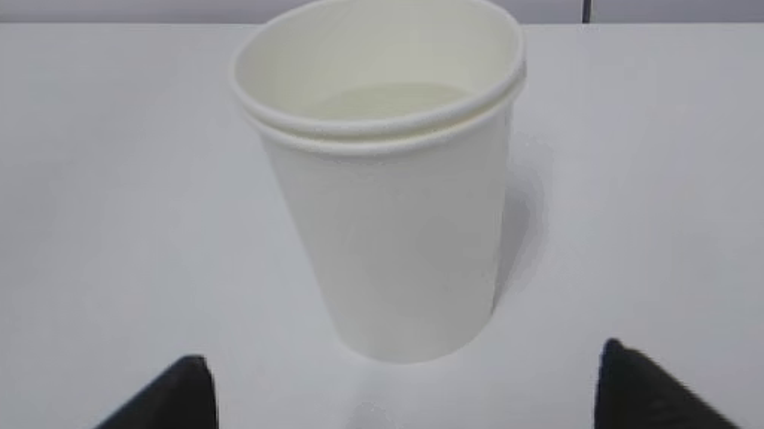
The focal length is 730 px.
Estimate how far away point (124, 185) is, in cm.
31.0
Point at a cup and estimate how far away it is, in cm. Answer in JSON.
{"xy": [377, 93], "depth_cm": 21.7}
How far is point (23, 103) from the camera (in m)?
0.375
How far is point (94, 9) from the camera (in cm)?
45.7
